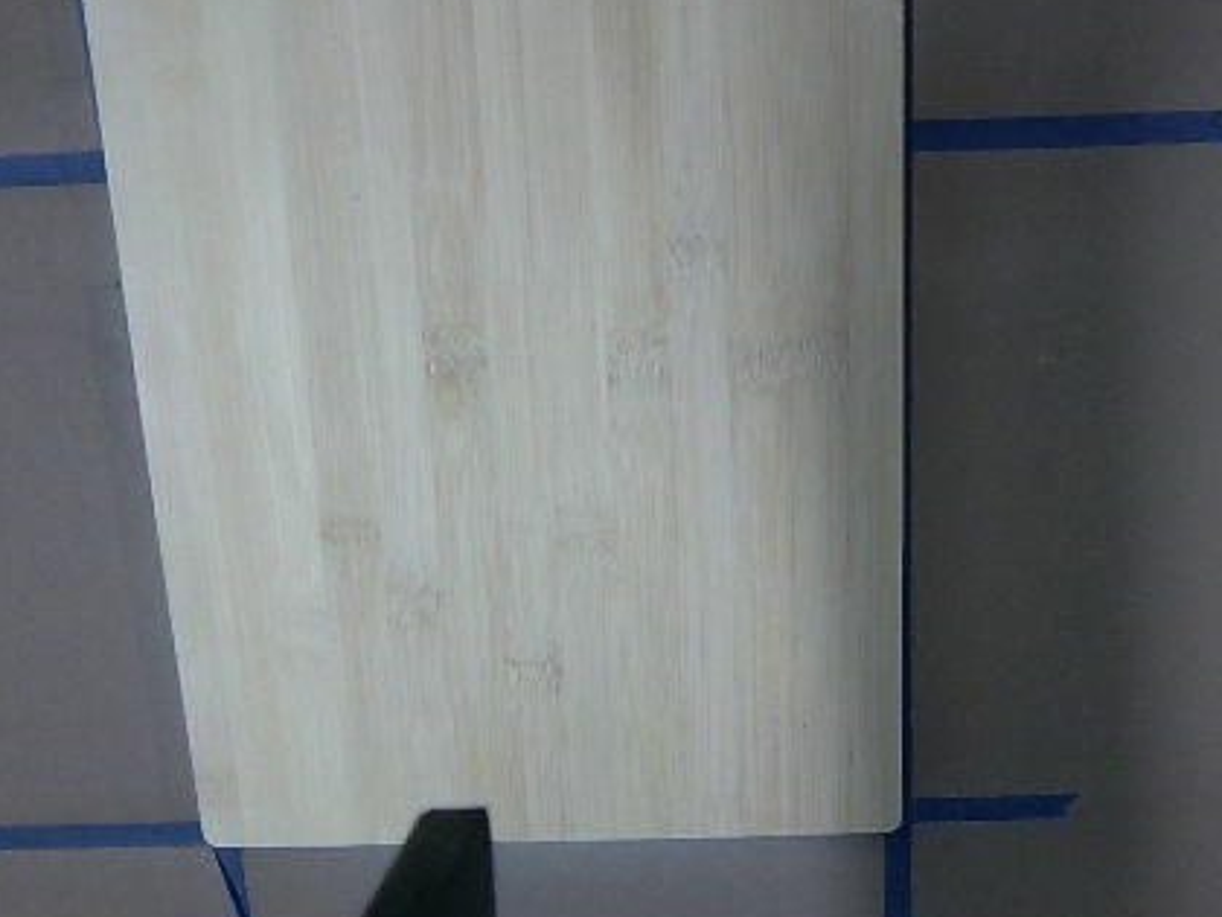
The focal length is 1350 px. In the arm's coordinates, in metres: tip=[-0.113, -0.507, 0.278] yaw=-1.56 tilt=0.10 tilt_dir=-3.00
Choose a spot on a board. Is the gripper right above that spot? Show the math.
Board: pixel (507, 298)
Where the gripper would land: (820, 361)
Gap right in the image ≈ -0.096 m
Gap up in the image ≈ 0.022 m
Image right, in the arm's axes = (cos(yaw), sin(yaw)) = (cos(-1.56), sin(-1.56)) = (0.011, -1.000)
Image up, in the arm's axes = (-sin(yaw), cos(yaw)) = (1.000, 0.011)
Move = gap right * image right + gap up * image up = -0.096 * (0.011, -1.000) + 0.022 * (1.000, 0.011) = (0.021, 0.096) m
Target = tip + move = (-0.113, -0.507) + (0.021, 0.096) = (-0.092, -0.411) m
Length of the move = sqrt(0.021^2 + 0.096^2) = 0.098 m
Lined up (within 0.02 m)? 0.098 >= 0.02, so no
